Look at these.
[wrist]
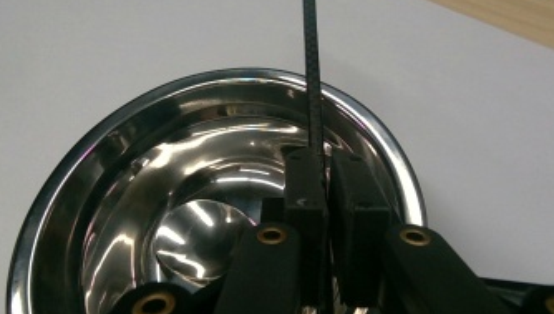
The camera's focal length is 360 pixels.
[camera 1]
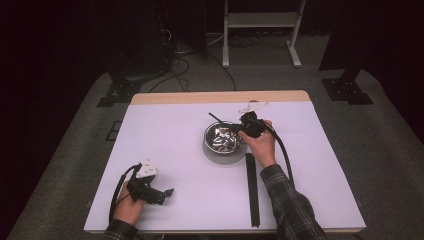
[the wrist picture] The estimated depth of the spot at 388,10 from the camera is 26 centimetres.
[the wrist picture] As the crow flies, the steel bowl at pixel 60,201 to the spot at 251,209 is 8 centimetres.
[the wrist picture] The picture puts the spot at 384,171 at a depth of 13 centimetres.
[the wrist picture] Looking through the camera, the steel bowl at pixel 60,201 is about 14 centimetres away.
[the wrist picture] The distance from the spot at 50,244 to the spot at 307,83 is 11 centimetres.
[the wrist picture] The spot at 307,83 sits 14 centimetres from the camera.
